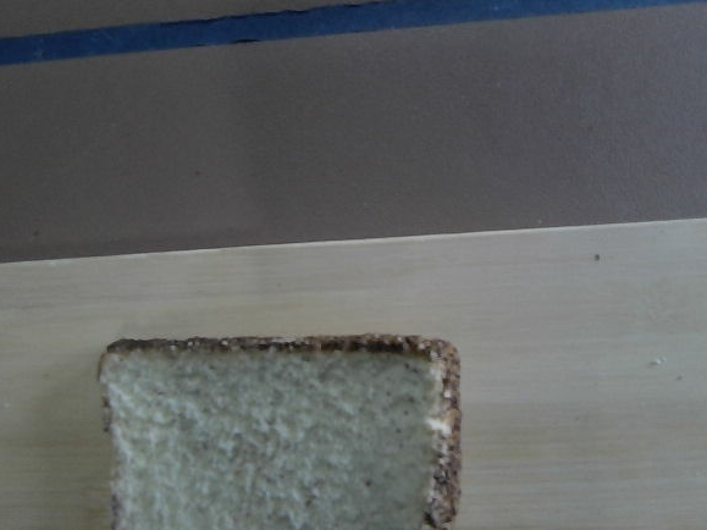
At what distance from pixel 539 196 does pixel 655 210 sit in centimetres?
3.9

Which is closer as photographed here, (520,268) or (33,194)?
(520,268)

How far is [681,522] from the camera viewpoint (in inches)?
6.76

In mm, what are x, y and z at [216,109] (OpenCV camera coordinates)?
(-49, -56, 204)

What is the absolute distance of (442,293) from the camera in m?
0.18

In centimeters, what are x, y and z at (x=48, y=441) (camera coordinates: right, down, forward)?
(-10.2, 5.9, 19.0)

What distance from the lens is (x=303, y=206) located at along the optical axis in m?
0.20

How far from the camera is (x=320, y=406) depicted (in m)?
0.13

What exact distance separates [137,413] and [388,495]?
64 millimetres

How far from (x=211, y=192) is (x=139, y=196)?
2.7 cm

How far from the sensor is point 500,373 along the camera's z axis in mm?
178

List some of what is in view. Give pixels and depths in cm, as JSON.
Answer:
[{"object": "bread", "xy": [279, 457], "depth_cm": 13.5}]

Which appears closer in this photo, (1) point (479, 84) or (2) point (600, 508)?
(2) point (600, 508)

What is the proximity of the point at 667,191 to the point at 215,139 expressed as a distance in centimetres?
15.7

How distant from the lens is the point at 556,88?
19.4 cm

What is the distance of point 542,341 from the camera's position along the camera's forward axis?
177mm

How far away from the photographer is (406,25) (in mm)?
199
